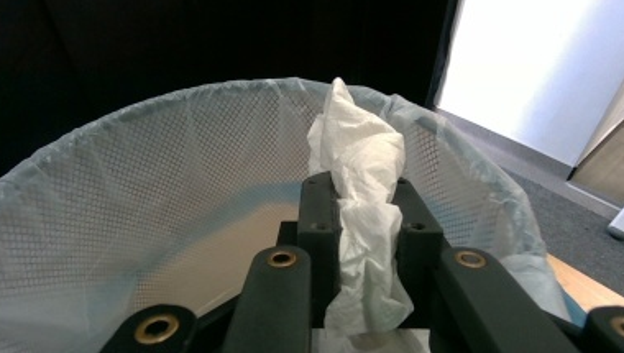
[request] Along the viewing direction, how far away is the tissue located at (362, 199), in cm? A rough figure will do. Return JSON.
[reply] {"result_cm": 9}
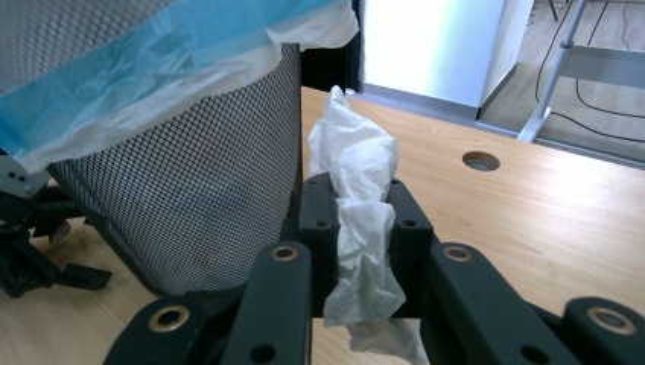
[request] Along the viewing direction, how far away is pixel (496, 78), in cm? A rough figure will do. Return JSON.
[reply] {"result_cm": 181}
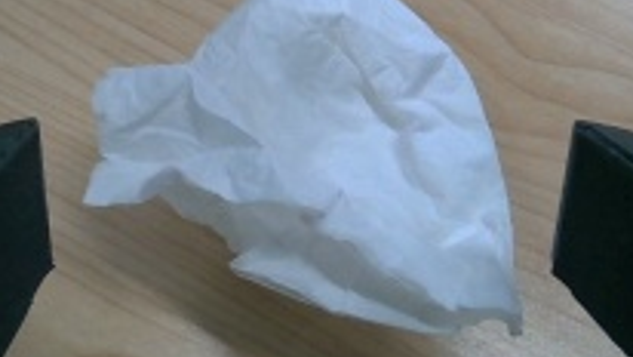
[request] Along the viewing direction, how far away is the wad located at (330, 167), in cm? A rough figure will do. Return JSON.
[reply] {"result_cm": 12}
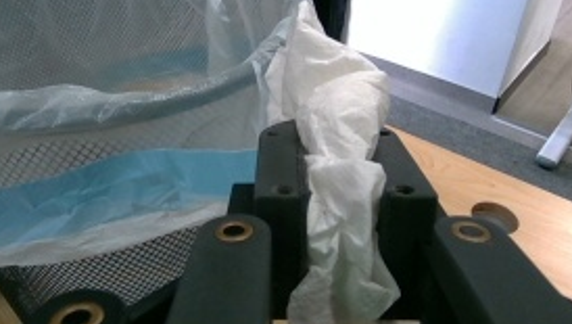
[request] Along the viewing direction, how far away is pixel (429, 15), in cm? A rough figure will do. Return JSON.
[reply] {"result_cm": 174}
